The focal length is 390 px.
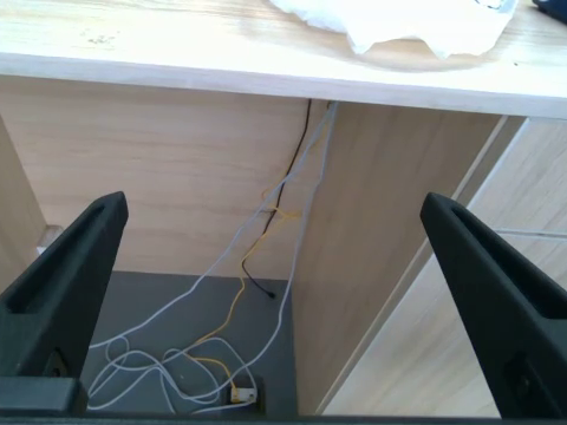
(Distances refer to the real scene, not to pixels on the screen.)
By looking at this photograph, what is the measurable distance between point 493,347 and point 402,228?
1.504 ft

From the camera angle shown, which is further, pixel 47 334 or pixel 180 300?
pixel 180 300

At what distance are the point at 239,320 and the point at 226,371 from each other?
159 mm

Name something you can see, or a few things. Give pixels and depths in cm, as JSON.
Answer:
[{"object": "light wooden counter", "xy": [167, 47], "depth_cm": 30.9}]

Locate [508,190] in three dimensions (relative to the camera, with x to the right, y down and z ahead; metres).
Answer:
(0.202, -0.019, 0.384)

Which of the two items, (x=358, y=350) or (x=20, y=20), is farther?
(x=358, y=350)

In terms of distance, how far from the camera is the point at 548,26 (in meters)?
0.447

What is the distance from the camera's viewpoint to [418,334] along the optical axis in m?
0.590

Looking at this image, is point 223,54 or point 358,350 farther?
point 358,350

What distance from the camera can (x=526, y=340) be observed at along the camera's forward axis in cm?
8.9

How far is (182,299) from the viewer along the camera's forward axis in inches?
49.44

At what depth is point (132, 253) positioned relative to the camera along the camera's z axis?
4.079ft

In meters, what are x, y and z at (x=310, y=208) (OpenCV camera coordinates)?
(0.071, -0.010, 1.105)

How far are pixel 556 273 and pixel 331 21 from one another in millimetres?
382

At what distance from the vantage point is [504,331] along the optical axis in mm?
96

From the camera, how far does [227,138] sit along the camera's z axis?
0.955 metres

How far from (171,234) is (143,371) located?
0.395m

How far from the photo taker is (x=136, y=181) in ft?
3.399
